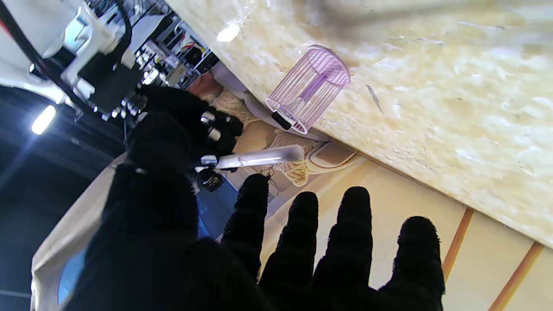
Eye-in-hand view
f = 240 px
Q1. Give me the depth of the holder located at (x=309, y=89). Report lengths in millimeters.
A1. roughly 344 millimeters

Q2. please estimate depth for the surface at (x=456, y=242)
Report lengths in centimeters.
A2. roughly 38.9 centimeters

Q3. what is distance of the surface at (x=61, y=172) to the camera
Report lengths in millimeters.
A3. roughly 2914 millimeters

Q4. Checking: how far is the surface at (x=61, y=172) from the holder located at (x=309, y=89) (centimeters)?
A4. roughly 374.4 centimeters

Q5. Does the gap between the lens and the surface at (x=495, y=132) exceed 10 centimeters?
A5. yep

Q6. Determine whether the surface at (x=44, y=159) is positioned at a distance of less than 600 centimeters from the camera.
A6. yep

